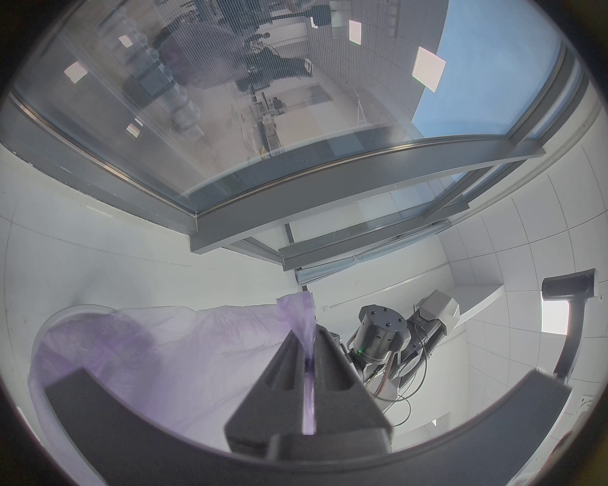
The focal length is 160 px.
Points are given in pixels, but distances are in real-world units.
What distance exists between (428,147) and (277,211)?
2.366 feet

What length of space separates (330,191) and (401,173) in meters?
0.29

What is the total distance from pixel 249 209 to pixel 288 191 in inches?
6.48

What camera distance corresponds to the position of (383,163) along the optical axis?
1.880 ft

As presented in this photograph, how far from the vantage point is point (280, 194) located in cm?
60.4

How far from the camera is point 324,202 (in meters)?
0.57

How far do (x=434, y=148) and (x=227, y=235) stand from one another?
0.96 m

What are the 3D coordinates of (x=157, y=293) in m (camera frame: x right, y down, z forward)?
(-0.479, 0.164, 0.421)

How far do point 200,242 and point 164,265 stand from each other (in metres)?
0.17

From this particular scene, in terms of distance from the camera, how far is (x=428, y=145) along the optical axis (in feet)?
1.83

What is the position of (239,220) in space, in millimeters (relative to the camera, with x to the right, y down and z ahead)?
(-243, -89, 605)

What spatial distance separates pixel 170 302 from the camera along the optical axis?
46.1 cm

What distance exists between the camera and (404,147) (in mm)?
572

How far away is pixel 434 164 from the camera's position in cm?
53.6

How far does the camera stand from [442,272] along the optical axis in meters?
2.62

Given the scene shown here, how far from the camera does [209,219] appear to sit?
62.1cm

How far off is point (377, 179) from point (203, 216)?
2.328 feet

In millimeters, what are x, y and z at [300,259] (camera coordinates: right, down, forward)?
(-38, 195, 2058)
